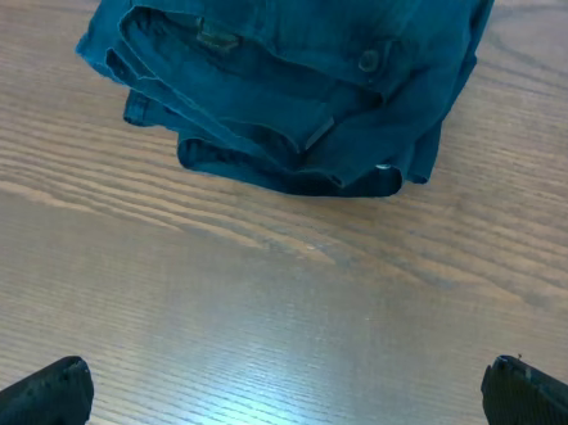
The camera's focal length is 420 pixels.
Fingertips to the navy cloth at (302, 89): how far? 10.4in.
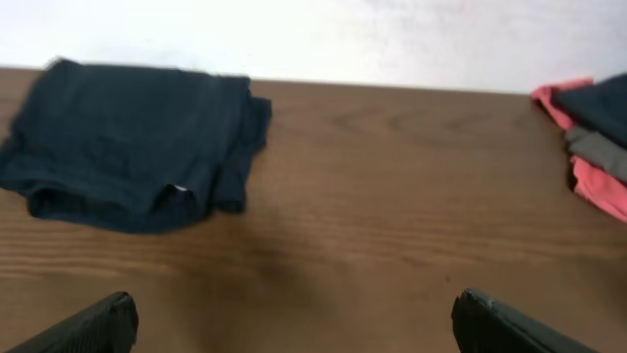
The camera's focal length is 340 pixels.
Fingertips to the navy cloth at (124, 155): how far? 14.6in.
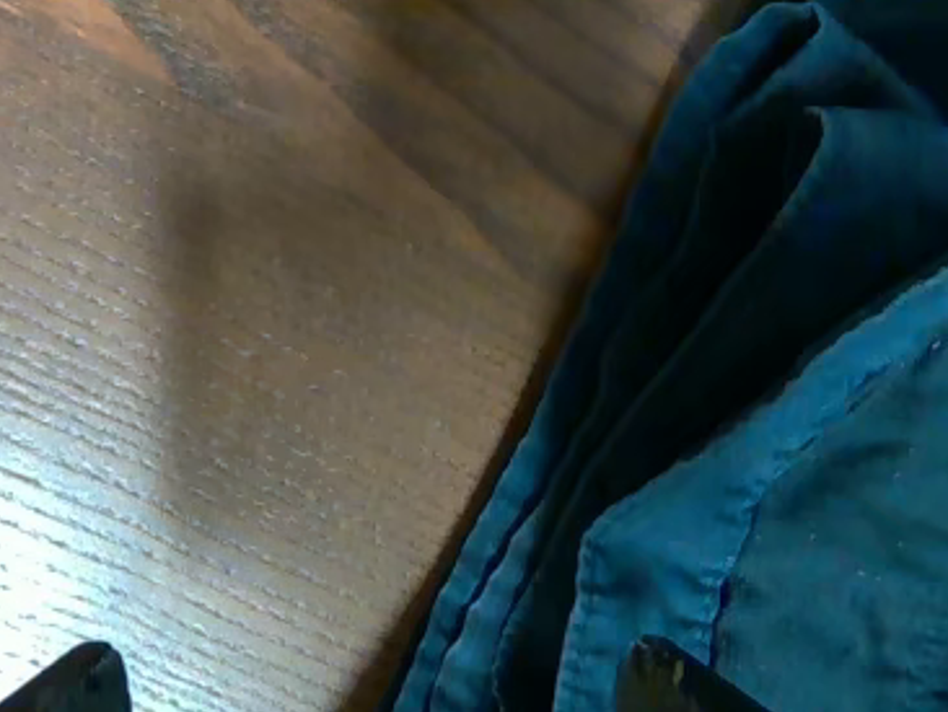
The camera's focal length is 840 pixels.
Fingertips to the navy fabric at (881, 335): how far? 4.5in.
